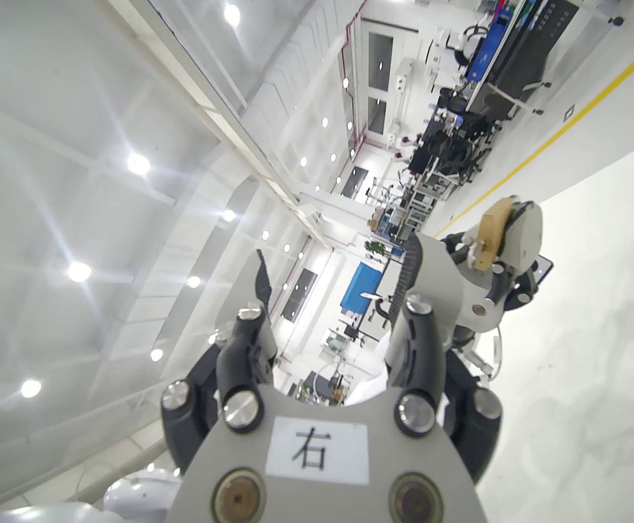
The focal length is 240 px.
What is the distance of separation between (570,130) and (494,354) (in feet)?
7.838

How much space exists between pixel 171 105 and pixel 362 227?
14.675 feet

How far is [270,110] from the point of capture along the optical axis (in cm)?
408.7

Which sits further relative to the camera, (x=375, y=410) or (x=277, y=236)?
(x=277, y=236)

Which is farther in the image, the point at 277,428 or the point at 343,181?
the point at 343,181

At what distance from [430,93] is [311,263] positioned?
5578 mm

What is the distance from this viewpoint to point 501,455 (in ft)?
1.074

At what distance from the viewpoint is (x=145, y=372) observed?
4.271m

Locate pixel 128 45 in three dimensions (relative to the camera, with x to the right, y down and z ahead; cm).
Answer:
(-197.0, -206.2, 217.3)

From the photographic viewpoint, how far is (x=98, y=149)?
2408 mm

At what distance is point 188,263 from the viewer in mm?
4226

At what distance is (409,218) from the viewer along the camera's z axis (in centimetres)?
618.2

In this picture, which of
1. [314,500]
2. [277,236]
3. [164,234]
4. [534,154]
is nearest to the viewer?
[314,500]

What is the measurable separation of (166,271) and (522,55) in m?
5.275

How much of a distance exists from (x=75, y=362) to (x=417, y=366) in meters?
4.776

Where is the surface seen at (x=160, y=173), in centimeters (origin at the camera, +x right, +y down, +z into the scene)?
(-222.9, -104.3, 320.4)

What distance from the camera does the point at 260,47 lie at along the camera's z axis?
3.849m

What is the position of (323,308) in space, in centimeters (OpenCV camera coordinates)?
(10.1, 175.3, 691.7)

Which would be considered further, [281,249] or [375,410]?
[281,249]

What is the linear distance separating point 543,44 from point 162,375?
7.604 metres

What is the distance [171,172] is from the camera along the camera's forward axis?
3.376m

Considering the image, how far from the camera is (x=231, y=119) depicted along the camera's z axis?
120.99 inches

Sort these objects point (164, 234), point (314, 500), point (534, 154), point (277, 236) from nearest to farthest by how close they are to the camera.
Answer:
point (314, 500) → point (534, 154) → point (164, 234) → point (277, 236)
